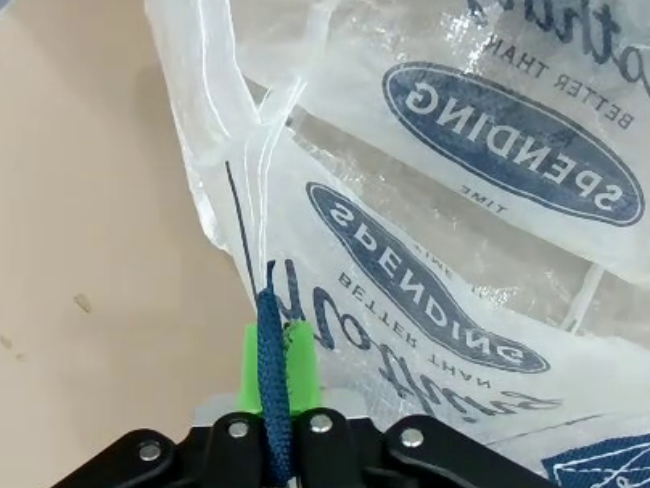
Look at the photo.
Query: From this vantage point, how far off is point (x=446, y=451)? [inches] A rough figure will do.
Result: 4 in
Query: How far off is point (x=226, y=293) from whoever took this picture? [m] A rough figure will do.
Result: 0.35 m
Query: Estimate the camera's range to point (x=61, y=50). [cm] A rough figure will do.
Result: 35 cm
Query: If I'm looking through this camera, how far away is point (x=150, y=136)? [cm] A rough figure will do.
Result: 35 cm
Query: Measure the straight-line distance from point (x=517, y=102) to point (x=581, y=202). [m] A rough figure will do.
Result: 0.05 m
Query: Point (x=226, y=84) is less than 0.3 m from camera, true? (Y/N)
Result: Y
